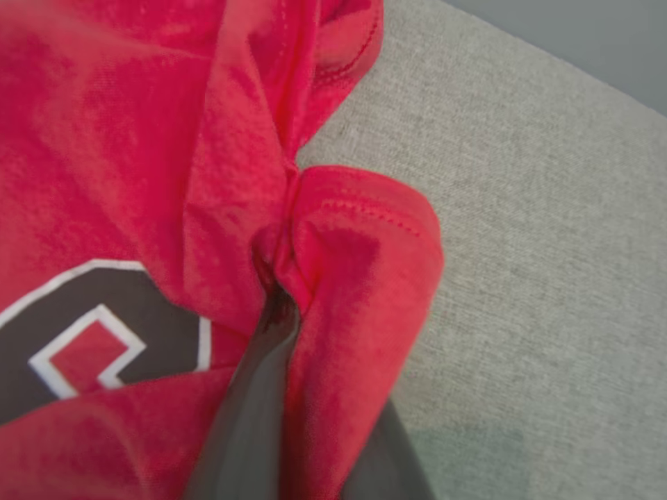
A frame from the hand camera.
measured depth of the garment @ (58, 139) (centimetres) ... 9
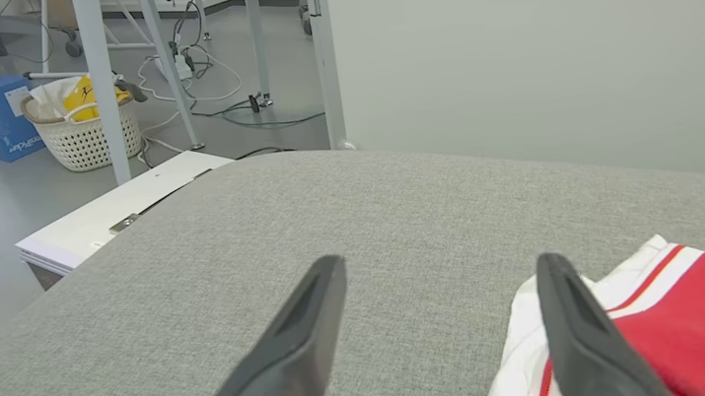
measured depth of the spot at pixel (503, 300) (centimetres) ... 25
